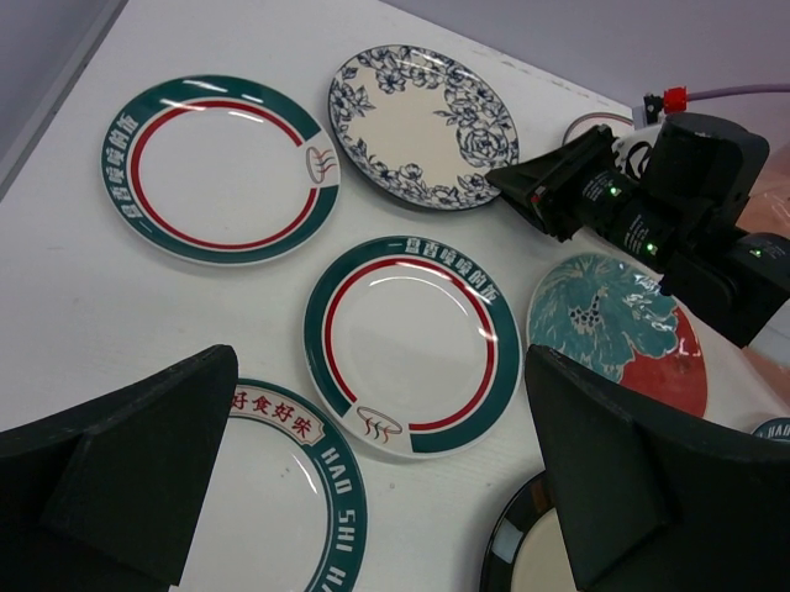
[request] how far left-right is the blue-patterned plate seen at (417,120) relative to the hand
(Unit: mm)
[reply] 27 mm right
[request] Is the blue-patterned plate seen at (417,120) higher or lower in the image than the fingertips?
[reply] higher
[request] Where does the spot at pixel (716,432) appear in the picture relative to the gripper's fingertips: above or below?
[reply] below
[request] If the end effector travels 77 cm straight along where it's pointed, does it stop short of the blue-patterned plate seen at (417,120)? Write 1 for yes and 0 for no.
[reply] 0
